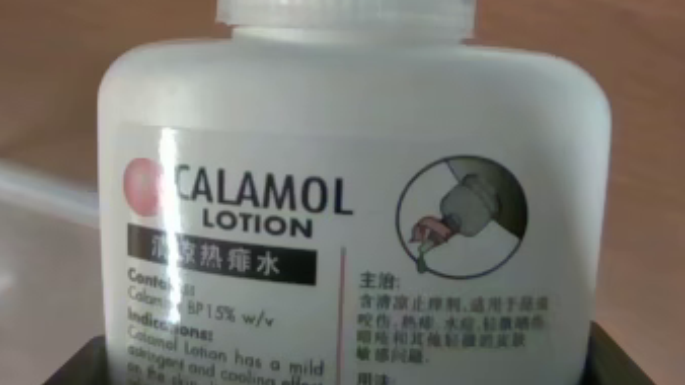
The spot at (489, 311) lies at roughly 71 mm from the camera.
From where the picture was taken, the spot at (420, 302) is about 69 mm away.
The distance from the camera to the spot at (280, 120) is 66 mm.
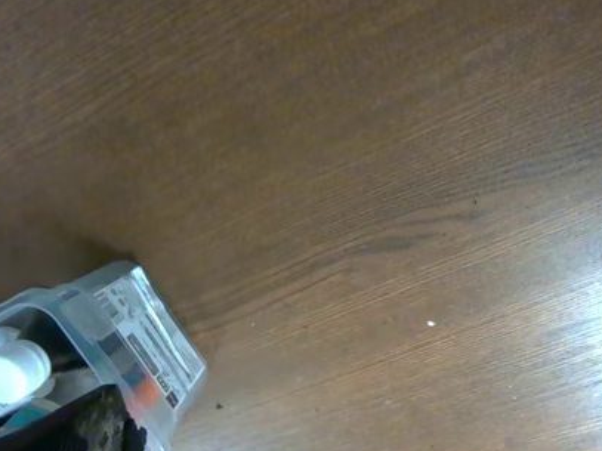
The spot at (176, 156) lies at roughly 343 mm from the camera.
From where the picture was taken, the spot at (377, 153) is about 313 mm away.
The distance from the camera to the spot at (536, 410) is 335 mm.
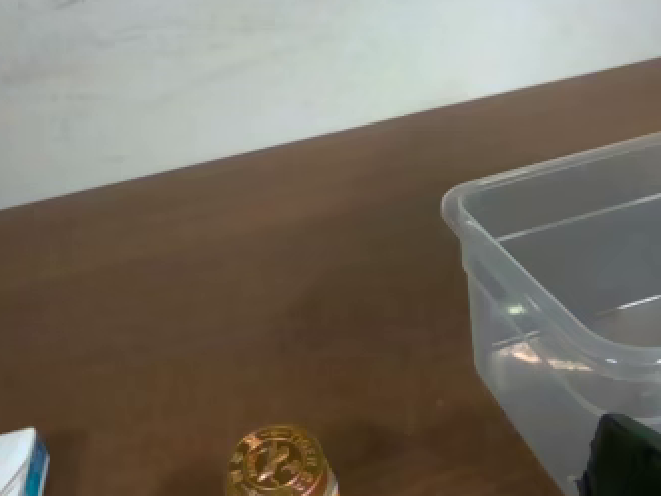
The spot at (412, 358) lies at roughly 359 mm from the camera.
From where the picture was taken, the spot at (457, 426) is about 317 mm away.
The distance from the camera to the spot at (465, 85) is 653 mm.
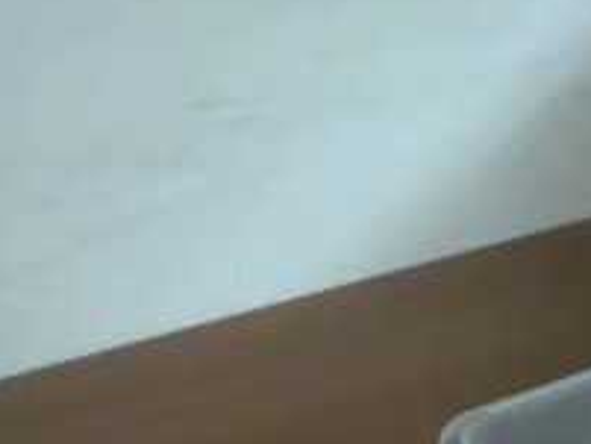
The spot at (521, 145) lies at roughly 687 mm from the camera.
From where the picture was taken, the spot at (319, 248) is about 665 mm away.
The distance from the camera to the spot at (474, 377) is 527 mm.
